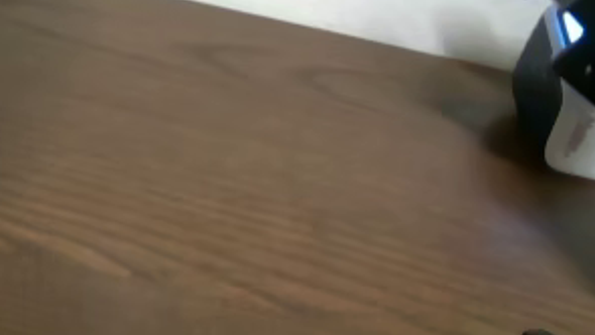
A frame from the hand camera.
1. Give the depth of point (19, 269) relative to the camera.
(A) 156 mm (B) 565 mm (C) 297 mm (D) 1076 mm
C
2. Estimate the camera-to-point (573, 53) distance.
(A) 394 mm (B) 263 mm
A
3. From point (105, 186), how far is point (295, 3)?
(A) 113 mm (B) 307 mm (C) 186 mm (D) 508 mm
B
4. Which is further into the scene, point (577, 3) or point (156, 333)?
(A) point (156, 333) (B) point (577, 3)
B
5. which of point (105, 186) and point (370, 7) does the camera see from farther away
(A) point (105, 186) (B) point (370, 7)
B
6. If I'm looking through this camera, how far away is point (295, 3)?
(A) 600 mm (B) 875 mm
A
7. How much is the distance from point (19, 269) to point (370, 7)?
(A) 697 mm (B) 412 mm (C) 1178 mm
B
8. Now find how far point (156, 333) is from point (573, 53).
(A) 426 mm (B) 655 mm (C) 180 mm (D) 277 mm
D
